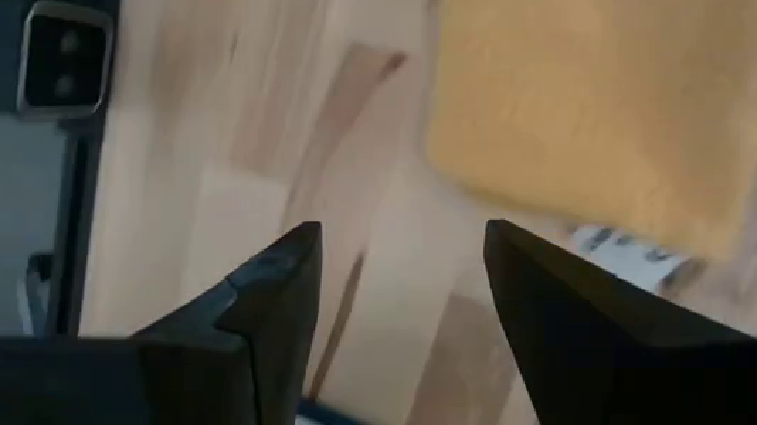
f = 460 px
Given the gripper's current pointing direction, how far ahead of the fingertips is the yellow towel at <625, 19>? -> Looks like 10.4 centimeters.
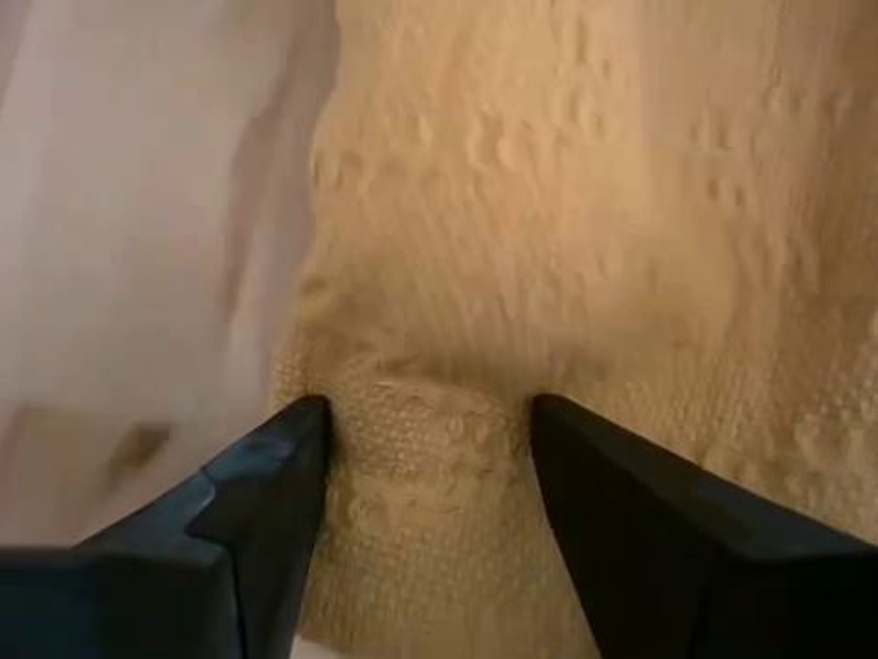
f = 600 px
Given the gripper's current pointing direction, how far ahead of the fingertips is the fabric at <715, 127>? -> Looks like 2.6 centimeters.
